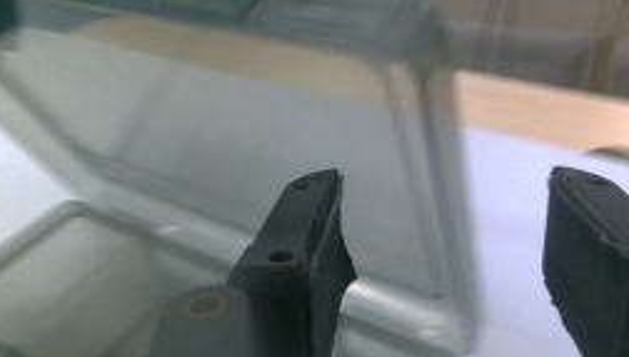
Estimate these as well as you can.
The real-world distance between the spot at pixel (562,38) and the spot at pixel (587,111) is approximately 112 centimetres.
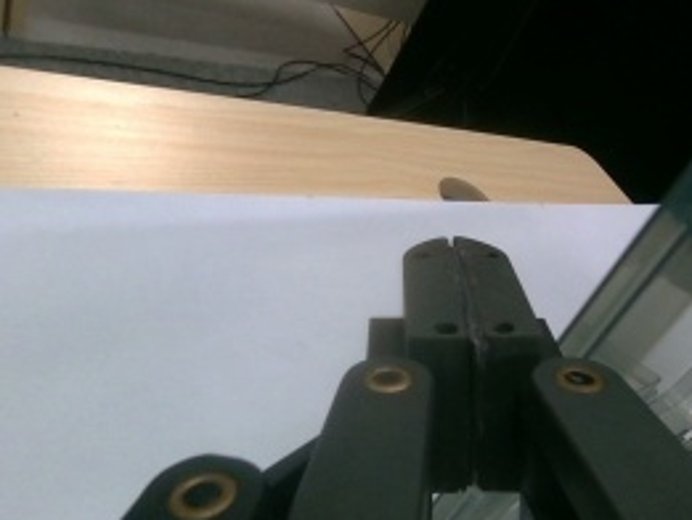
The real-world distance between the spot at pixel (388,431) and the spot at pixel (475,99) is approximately 144 centimetres.
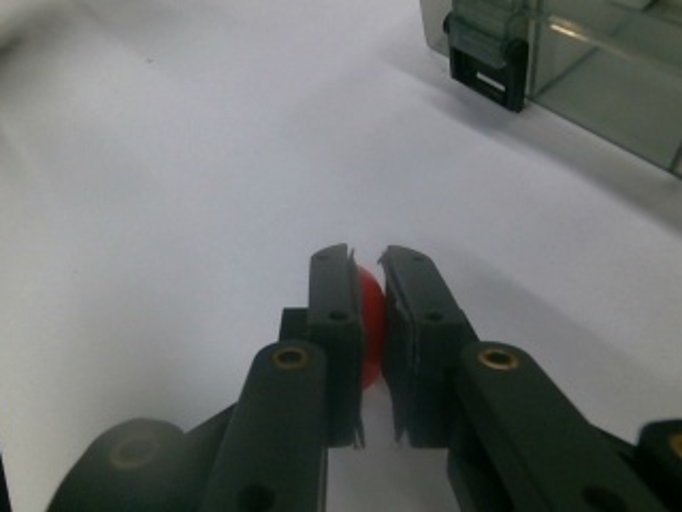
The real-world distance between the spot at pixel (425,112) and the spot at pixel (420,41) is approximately 4 centimetres.
